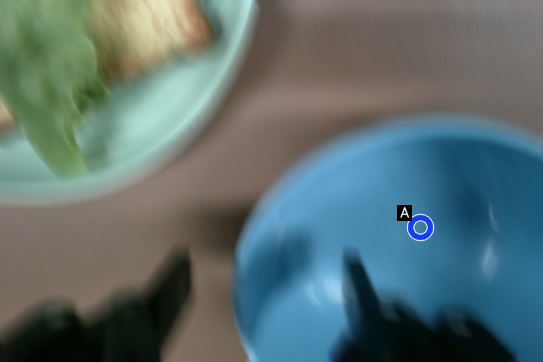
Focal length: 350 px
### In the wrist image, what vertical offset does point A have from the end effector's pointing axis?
2.3 centimetres up

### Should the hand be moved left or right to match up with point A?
Right

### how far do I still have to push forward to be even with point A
Approximately 0.9 centimetres

